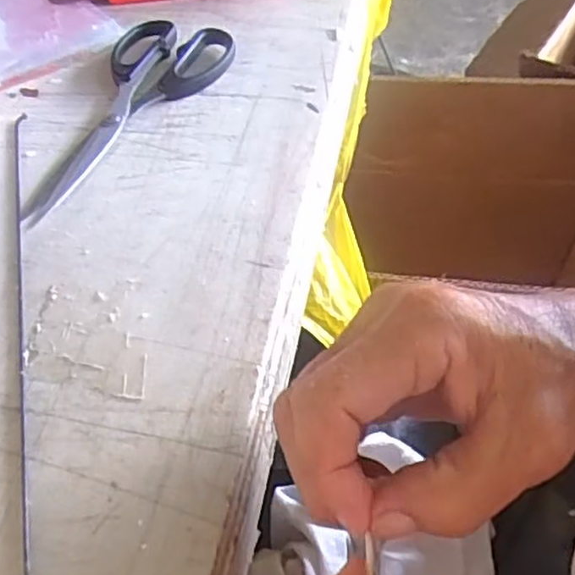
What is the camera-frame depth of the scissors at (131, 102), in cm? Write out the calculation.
Opposite edges: (20, 217), (235, 45)
Actual size across the view ≈ 15.3 cm
Size in the image = sqrt((235 - 20)^2 + (217 - 45)^2) = 275 px
Focal length ≈ 650 px
Depth = focal length * actual size / size in the image = 650 * 15.3 / 275 = 36.2 cm
